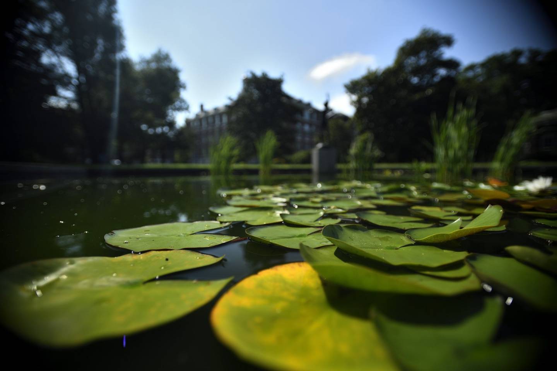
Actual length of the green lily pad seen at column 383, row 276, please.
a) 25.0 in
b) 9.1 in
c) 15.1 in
b)
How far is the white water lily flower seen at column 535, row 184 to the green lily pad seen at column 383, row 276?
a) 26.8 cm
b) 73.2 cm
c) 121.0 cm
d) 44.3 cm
b)
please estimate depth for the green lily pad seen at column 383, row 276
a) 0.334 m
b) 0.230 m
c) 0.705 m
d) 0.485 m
a)
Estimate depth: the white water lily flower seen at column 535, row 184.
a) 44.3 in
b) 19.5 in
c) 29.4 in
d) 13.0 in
c)
